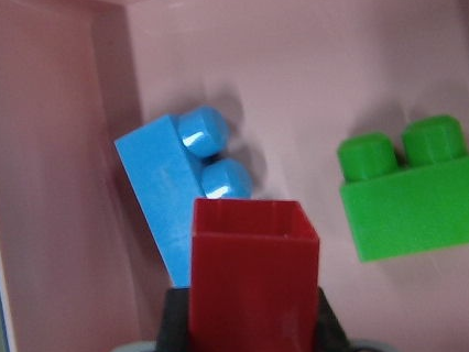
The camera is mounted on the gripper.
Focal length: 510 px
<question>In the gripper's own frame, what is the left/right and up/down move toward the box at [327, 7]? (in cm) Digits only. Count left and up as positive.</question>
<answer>[-5.5, 11.4]</answer>
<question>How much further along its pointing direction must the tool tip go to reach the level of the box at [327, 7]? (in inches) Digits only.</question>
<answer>5.3</answer>
